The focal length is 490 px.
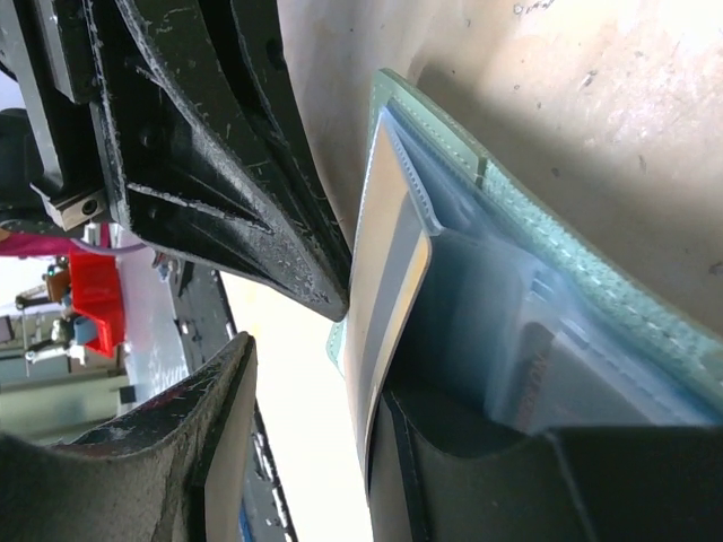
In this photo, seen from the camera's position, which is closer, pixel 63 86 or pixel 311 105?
pixel 63 86

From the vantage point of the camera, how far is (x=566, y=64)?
3.79 inches

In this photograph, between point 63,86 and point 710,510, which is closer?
point 710,510

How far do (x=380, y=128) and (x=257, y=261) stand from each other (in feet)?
0.202

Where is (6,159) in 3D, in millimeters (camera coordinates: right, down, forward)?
(-244, -77, 314)

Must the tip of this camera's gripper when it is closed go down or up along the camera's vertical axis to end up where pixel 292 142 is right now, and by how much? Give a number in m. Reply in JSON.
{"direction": "up", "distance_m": 0.059}

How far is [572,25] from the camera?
95 millimetres

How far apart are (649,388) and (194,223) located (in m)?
0.139

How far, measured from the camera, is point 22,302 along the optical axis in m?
2.495

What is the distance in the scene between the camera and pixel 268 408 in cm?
25.3

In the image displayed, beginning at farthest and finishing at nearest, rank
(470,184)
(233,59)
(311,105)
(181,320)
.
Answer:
1. (181,320)
2. (311,105)
3. (233,59)
4. (470,184)

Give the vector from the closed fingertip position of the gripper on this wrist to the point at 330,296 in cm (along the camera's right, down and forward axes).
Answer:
(0.7, -1.4, 0.3)

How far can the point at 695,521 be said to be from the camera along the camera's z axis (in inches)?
1.25

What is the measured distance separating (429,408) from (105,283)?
864 millimetres

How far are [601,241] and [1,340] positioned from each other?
3739mm

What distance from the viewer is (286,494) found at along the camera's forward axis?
0.789ft

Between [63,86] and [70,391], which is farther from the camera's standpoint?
[70,391]

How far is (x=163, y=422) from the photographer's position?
77 millimetres

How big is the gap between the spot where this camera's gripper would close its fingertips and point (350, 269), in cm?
2.6

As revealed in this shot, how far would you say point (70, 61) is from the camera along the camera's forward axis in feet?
0.385

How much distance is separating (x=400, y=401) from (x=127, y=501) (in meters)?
0.054

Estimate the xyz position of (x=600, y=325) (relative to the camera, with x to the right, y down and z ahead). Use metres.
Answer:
(0.040, 0.009, 0.086)

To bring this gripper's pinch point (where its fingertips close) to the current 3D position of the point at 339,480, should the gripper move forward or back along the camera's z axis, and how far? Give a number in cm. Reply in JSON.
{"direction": "forward", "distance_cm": 4.2}

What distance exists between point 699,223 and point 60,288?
956mm

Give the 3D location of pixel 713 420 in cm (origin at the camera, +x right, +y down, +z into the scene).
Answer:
(5.1, 2.2, 7.4)

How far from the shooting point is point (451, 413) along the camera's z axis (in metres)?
0.086

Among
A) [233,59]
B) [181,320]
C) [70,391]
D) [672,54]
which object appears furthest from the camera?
[70,391]
